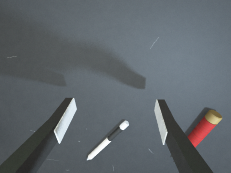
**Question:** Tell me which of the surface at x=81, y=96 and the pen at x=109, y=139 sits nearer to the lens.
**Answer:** The surface at x=81, y=96.

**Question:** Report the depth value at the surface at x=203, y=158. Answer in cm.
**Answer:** 22.0cm.

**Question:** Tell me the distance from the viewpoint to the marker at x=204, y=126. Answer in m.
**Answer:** 0.161m.

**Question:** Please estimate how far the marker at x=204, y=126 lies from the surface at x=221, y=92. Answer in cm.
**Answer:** 5.0cm.

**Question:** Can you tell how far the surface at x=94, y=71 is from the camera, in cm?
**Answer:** 15.2cm.

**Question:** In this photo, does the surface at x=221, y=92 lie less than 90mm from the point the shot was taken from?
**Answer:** No.

